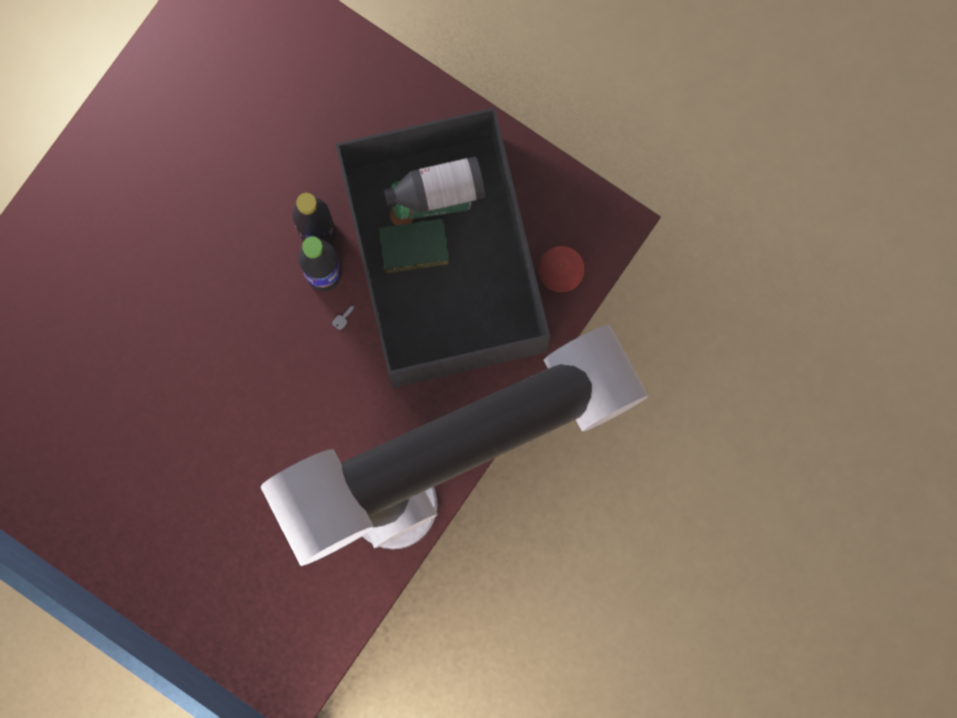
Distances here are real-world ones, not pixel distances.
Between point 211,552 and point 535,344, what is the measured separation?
2.067ft

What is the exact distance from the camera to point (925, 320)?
12.768ft

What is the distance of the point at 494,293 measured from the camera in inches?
128.93

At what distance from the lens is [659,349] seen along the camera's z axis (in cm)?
388.4

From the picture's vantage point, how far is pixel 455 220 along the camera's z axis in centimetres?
329.2

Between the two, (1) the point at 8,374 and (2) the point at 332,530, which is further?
(1) the point at 8,374

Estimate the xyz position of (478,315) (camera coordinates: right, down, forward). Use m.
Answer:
(-0.001, -0.072, 3.270)

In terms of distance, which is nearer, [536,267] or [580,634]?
[536,267]

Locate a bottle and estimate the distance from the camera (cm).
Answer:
(313, 218), 311.5 cm

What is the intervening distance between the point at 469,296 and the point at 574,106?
32.11 inches

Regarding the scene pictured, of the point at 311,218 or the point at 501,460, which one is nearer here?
the point at 311,218

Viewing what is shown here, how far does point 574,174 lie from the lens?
3306mm

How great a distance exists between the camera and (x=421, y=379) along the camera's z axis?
3234 mm

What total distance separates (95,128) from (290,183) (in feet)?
1.13

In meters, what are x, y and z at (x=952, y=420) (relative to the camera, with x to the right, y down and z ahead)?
(0.927, 0.120, 3.864)

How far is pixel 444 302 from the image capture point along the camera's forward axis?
3.27 m

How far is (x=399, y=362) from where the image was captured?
3.26 m

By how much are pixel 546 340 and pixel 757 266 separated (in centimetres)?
91.0
